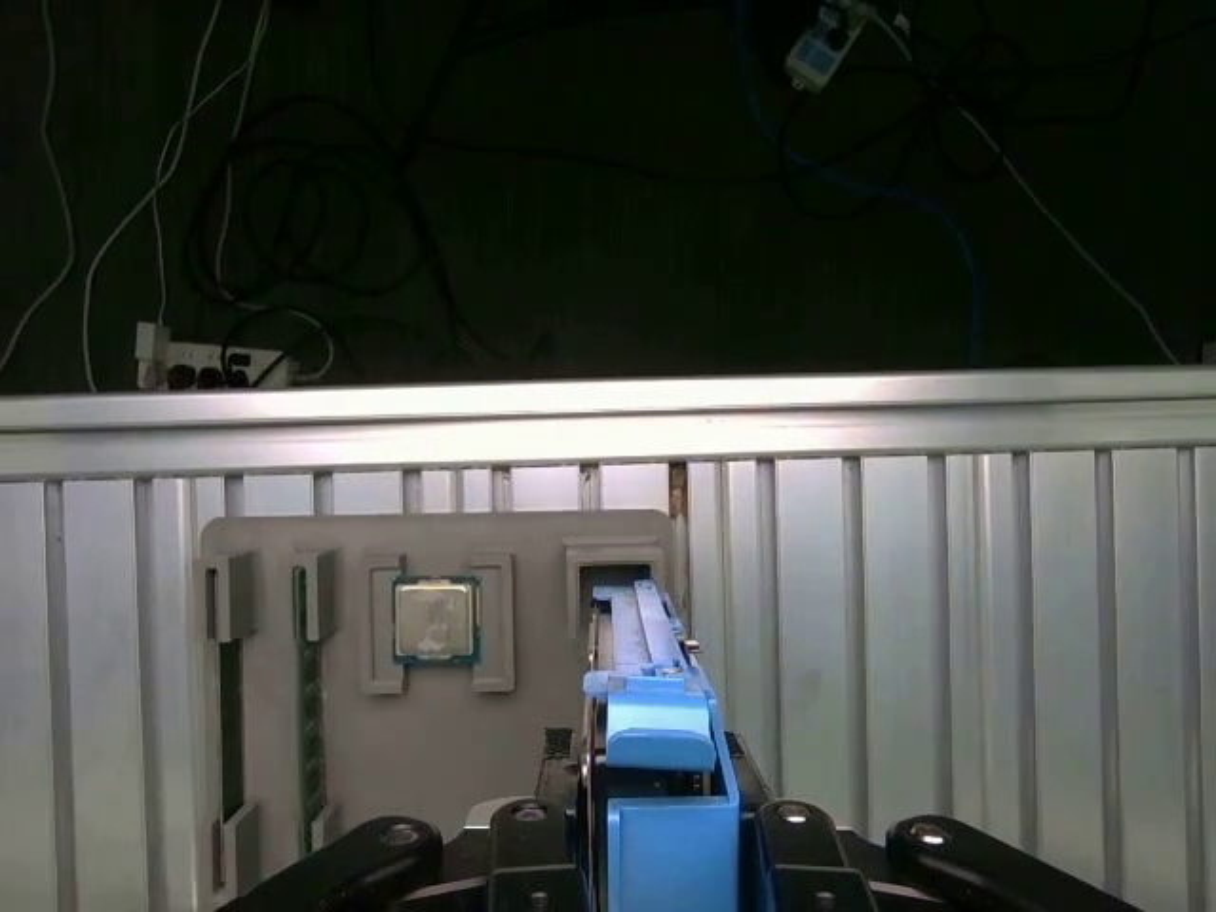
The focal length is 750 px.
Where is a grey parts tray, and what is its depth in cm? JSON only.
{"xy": [331, 736], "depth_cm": 32.6}
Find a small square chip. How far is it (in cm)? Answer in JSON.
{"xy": [437, 616], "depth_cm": 31.5}
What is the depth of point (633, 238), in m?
1.163
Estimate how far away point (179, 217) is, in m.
1.158
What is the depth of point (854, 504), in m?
0.342
